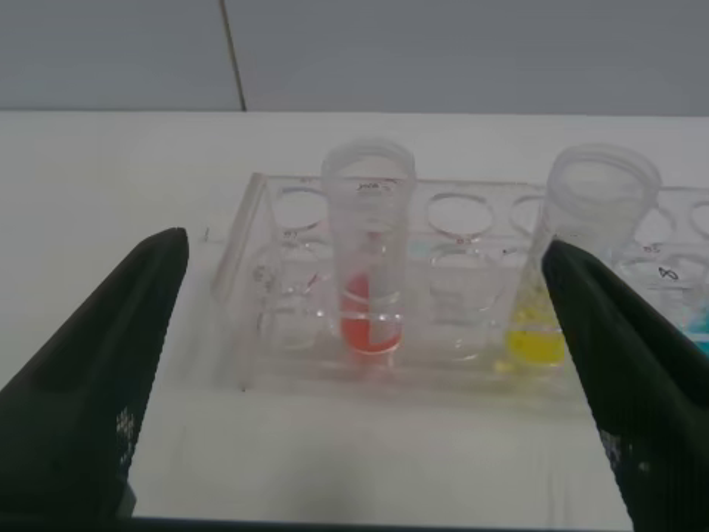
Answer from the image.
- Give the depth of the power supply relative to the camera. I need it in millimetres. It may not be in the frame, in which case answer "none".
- none
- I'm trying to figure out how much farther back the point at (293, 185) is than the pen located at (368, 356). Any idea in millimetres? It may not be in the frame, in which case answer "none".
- none
- What is the depth value of the point at (513, 67) in millimetres?
- 364 millimeters
